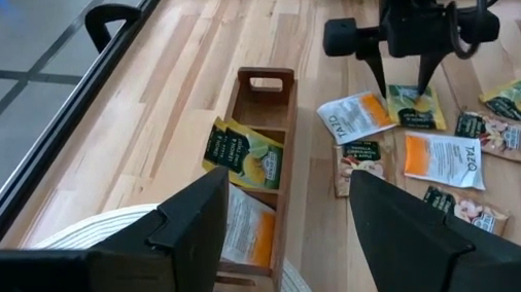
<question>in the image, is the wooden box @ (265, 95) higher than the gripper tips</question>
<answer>Yes.</answer>
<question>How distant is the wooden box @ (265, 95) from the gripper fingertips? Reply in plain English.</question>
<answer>The wooden box is located 32.5 cm from the end effector's fingertips.</answer>
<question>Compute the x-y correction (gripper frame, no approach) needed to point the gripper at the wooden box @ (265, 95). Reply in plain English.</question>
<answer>The in-plane displacement from the gripper axis to the wooden box @ (265, 95) amounts to 1.2 cm left and 5.1 cm down.</answer>
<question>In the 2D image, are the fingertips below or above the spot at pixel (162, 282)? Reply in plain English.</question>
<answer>In the 2D image, the fingertips are above the spot at pixel (162, 282).</answer>
